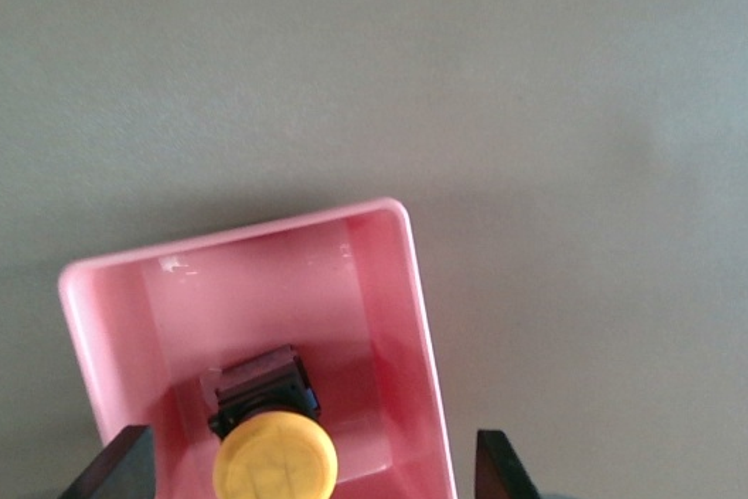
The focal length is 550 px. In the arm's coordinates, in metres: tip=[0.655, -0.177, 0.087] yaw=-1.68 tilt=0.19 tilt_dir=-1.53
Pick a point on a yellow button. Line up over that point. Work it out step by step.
Yellow button: at (275, 464)
Spot straight below the gripper: (315, 425)
Error right in the picture ~ -0.013 m
Error up in the picture ~ -0.009 m
Picture right, in the arm's axes = (cos(yaw), sin(yaw)) = (cos(-1.68), sin(-1.68)) = (-0.109, -0.994)
Picture up, in the arm's axes = (-sin(yaw), cos(yaw)) = (0.994, -0.109)
Move = error right * picture right + error up * picture up = -0.013 * (-0.109, -0.994) + (-0.009) * (0.994, -0.109) = (-0.008, 0.014) m
New position = tip + move = (0.655, -0.177) + (-0.008, 0.014) = (0.647, -0.163) m
Length of the move = sqrt((-0.008)**2 + 0.014**2) = 0.016 m
Lined up to begin with (within 0.02 m)? 0.016 < 0.02, so yes
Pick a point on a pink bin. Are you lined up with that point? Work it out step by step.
Pink bin: at (162, 315)
Spot straight below the gripper: (315, 425)
Error right in the picture ~ -0.057 m
Error up in the picture ~ 0.024 m
Picture right, in the arm's axes = (cos(yaw), sin(yaw)) = (cos(-1.68), sin(-1.68)) = (-0.109, -0.994)
Picture up, in the arm's axes = (-sin(yaw), cos(yaw)) = (0.994, -0.109)
Move = error right * picture right + error up * picture up = -0.057 * (-0.109, -0.994) + 0.024 * (0.994, -0.109) = (0.030, 0.054) m
New position = tip + move = (0.655, -0.177) + (0.030, 0.054) = (0.685, -0.123) m
Length of the move = sqrt(0.030**2 + 0.054**2) = 0.062 m
Lined up (within 0.02 m)? 0.062 >= 0.02, so no
